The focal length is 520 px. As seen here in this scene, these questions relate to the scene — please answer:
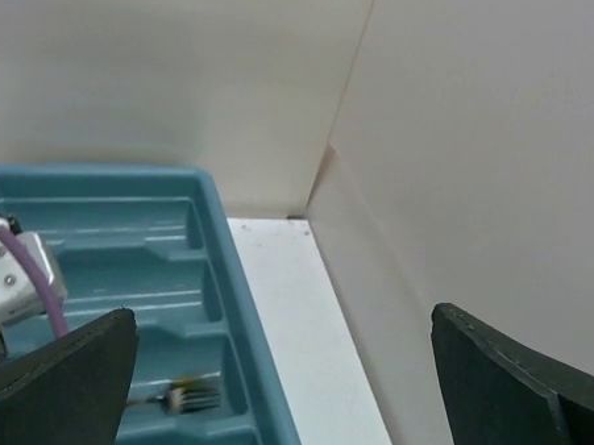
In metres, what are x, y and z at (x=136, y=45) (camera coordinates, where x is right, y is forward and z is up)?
(-0.190, 0.624, 0.208)

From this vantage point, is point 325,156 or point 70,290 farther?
point 325,156

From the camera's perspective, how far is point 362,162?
2.292ft

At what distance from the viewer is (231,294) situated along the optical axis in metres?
0.594

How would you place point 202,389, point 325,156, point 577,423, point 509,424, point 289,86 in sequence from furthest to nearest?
point 325,156
point 289,86
point 202,389
point 509,424
point 577,423

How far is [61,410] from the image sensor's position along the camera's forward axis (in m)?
0.101

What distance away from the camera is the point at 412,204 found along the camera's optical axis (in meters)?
0.591

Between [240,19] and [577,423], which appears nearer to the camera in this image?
[577,423]

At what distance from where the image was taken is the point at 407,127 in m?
0.600

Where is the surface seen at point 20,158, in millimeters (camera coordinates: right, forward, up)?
(-362, 685, 83)

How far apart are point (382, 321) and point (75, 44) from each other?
48.9 centimetres

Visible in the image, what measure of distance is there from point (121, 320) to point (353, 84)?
630mm

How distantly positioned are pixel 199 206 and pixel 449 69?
14.42 inches

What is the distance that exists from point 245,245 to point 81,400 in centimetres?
67.4

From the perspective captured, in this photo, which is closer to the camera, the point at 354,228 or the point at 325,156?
the point at 354,228

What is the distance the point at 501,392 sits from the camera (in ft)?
0.311

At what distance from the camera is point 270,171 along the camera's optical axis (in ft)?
2.647

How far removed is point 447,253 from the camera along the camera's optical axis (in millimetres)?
534

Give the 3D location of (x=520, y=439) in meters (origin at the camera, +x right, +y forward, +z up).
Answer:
(0.038, 0.086, -0.037)

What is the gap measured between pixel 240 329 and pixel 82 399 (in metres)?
0.458

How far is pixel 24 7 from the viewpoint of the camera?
1.854 feet

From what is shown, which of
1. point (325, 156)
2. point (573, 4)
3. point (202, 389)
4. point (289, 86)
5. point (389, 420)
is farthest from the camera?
point (325, 156)

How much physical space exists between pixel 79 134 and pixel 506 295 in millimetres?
551
